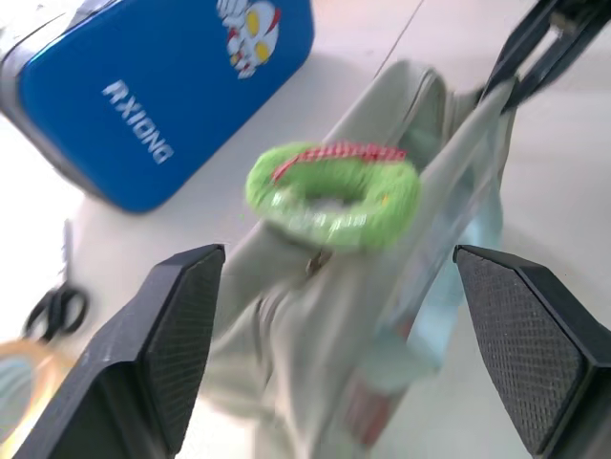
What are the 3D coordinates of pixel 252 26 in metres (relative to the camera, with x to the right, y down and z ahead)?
(-0.060, -0.229, 0.420)

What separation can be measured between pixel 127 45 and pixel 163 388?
13.68 inches

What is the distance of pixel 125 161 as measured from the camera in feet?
1.196

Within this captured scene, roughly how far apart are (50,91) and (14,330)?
243mm

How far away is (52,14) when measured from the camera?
31.5cm

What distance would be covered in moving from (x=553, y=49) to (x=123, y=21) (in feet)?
1.047

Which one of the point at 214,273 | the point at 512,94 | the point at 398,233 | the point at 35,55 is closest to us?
the point at 214,273

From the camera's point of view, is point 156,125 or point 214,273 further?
point 156,125

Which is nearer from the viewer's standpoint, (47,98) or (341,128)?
(341,128)

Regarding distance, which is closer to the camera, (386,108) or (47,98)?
(386,108)

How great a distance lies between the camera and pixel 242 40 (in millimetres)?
416

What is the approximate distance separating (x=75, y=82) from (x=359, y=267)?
296mm

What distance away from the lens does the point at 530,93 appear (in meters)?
0.200

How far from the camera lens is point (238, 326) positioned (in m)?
0.152

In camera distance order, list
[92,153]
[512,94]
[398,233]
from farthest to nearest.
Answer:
[92,153], [512,94], [398,233]

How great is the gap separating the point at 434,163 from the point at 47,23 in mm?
335

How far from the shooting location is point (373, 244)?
0.448ft

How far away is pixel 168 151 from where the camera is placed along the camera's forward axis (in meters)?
0.397

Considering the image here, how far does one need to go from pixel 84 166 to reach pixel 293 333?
0.297 meters

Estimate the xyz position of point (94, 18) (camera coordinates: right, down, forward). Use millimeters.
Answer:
(-170, -171, 300)

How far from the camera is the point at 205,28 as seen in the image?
0.376 meters

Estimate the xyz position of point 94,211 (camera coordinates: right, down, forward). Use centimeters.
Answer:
(-25.6, -2.3, 45.3)

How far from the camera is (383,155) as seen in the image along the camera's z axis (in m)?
0.164
